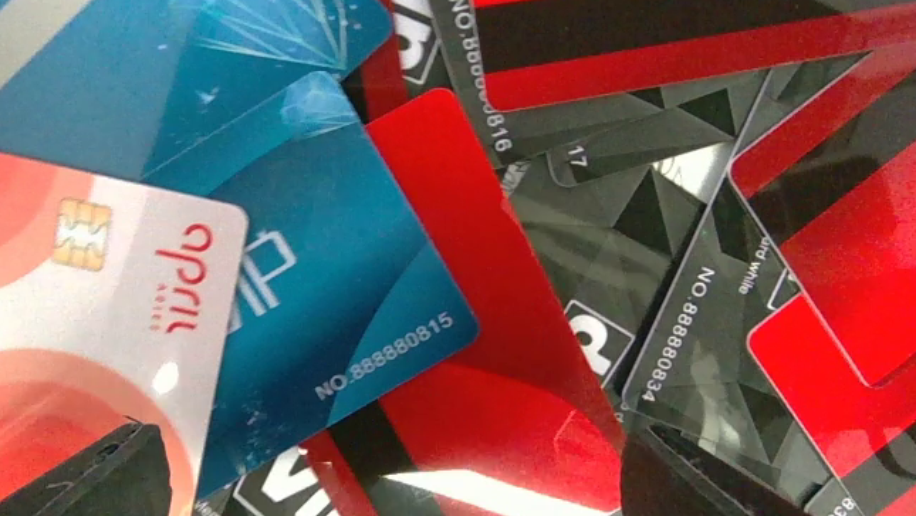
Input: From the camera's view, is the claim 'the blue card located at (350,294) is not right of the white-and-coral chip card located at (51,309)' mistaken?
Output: yes
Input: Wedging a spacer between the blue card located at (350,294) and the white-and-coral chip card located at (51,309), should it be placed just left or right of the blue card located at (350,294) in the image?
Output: left
